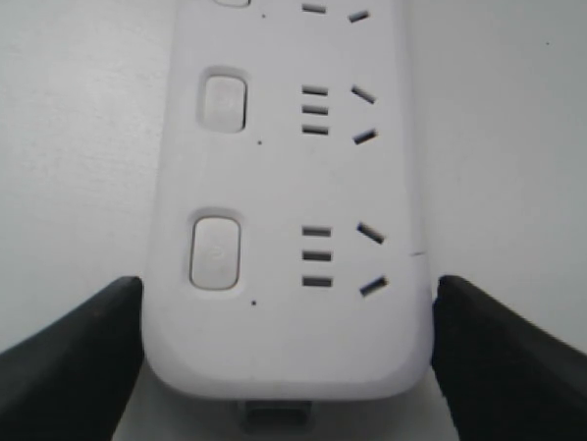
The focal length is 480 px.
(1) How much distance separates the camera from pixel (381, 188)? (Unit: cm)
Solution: Close to 12.9 cm.
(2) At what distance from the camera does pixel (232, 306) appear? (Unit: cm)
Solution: About 11.2 cm from the camera.
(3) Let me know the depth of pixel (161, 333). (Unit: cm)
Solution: It's 9.3 cm away.
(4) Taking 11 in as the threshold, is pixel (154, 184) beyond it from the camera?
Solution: No
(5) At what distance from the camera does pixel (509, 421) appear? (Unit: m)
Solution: Its depth is about 0.063 m.
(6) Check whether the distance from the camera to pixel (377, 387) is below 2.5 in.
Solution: No
